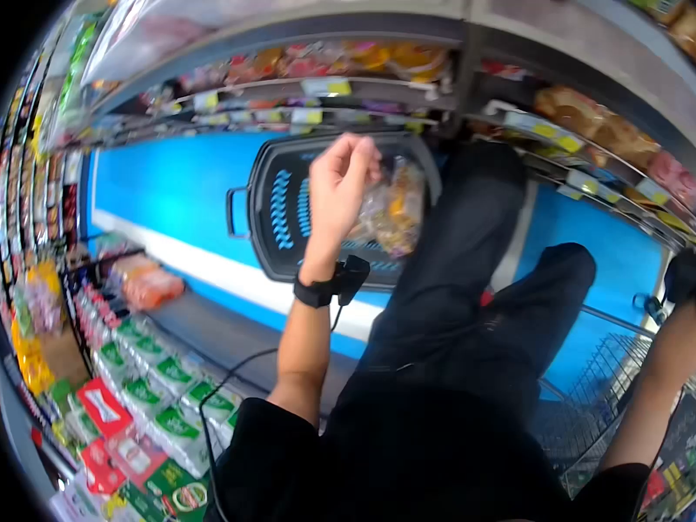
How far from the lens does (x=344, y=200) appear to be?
26.7 cm

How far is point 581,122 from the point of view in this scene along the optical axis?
0.24m

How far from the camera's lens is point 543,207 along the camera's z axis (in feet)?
2.27

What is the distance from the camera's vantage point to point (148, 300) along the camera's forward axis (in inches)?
44.00

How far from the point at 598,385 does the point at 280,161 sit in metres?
1.00

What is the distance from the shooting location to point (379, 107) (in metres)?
0.53

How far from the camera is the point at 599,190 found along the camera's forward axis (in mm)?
400

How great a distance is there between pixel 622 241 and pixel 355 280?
96.0 cm

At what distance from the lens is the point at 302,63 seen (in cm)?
36.5

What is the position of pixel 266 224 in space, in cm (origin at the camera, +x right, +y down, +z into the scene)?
(-23.1, -10.1, 72.5)

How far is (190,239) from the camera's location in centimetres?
169.5

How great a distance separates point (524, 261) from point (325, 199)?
2.702 feet

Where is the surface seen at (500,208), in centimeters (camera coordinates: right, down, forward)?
(23.7, -8.6, 36.6)

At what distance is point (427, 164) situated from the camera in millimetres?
539

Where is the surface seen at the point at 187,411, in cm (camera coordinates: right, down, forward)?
(-56.0, 49.0, 67.4)
